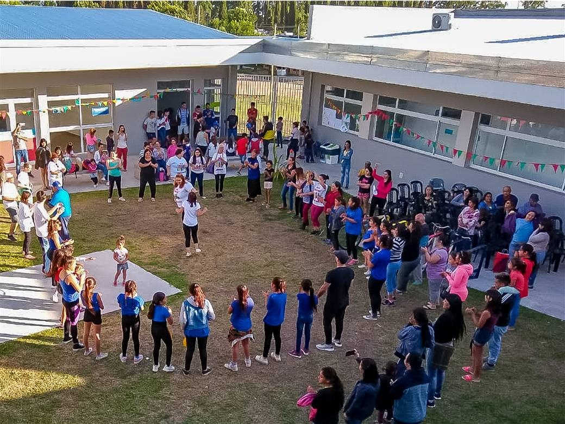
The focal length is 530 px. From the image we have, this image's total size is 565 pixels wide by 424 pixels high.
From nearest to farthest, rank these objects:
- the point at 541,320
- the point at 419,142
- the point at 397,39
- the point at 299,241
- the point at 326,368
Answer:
the point at 326,368, the point at 541,320, the point at 299,241, the point at 419,142, the point at 397,39

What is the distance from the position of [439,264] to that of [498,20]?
15900mm

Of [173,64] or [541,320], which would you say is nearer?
[541,320]

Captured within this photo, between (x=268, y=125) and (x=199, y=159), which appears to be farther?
(x=268, y=125)

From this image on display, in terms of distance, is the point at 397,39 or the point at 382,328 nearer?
the point at 382,328

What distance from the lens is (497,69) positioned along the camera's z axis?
38.2 ft

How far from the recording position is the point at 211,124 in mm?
18703

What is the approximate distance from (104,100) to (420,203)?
34.5 ft

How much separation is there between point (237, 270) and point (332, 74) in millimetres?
9127

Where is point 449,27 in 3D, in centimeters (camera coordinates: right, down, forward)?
(631, -697, 2020)

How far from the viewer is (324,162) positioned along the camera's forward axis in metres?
18.3

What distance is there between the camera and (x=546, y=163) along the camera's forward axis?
12.2 metres

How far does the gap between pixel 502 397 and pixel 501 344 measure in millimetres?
1014

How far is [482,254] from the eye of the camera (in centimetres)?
1034

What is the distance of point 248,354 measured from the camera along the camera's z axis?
23.0 feet

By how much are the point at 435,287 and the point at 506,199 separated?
12.1ft

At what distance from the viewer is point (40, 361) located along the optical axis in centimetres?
697

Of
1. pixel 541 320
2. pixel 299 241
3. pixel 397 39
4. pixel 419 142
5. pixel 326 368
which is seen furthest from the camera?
pixel 397 39

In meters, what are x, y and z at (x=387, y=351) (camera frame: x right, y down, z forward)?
(1.50, 2.01, 7.67)

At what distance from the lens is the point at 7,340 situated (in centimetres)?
741

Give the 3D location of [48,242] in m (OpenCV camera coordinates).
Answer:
(-3.92, 0.50, 8.95)

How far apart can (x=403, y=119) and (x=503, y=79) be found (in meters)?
4.55

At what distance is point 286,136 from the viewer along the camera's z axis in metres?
22.0
